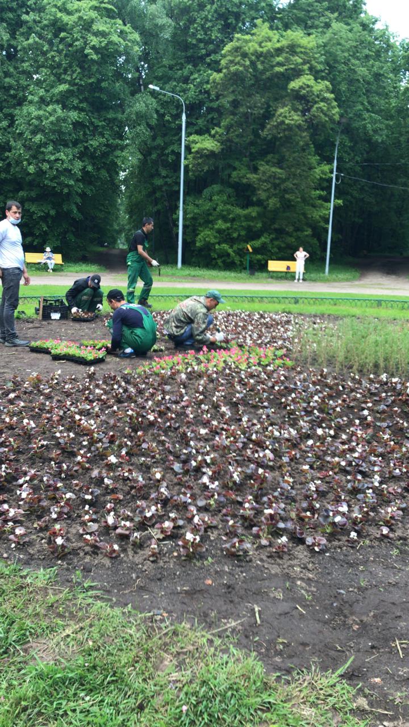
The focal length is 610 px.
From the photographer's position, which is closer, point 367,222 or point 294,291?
point 294,291

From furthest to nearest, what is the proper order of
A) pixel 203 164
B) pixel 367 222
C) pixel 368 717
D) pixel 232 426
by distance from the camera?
pixel 367 222 → pixel 203 164 → pixel 232 426 → pixel 368 717

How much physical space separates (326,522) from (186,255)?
124ft

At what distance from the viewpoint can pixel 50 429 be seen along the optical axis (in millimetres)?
5785

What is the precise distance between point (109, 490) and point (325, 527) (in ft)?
5.46

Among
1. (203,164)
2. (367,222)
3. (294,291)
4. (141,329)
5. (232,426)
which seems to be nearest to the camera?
(232,426)

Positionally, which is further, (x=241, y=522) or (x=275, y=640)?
(x=241, y=522)

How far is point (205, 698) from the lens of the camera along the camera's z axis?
2760mm

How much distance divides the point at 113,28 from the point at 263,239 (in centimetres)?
1414

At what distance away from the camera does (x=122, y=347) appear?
8789 millimetres

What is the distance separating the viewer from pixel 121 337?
8.68 m

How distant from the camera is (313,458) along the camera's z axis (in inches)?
220

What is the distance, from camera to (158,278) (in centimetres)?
2738

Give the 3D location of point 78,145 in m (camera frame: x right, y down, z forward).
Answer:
(-7.10, -12.32, 34.59)

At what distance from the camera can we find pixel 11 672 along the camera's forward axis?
9.43 ft

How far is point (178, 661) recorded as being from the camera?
9.78 feet

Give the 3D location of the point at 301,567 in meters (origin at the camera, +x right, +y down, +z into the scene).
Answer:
(0.63, 1.32, 3.98)

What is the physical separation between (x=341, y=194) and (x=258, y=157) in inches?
445

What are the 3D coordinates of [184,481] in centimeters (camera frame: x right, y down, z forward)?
(-16, 96, 497)

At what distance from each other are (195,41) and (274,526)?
39.6m

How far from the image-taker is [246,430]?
6.06 meters

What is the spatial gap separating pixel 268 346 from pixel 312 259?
3580 cm
